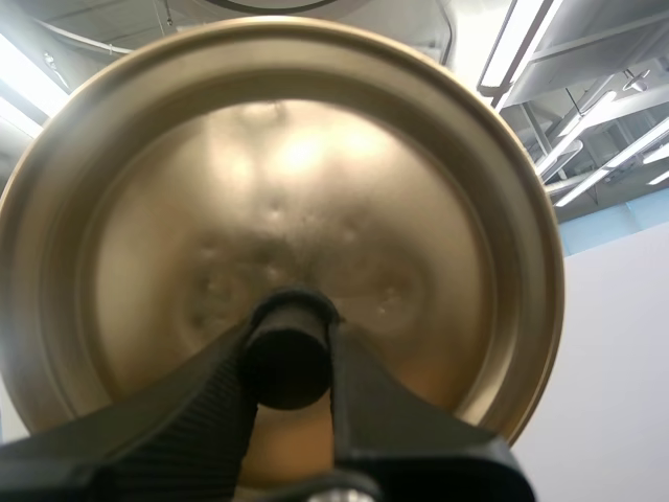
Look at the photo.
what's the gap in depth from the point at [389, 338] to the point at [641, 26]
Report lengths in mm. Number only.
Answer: 2141
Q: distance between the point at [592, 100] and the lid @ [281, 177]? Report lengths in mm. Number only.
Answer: 3668
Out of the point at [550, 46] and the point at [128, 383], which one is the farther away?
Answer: point at [550, 46]
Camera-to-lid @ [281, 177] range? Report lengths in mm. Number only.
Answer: 143
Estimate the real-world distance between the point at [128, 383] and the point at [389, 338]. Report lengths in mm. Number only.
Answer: 96
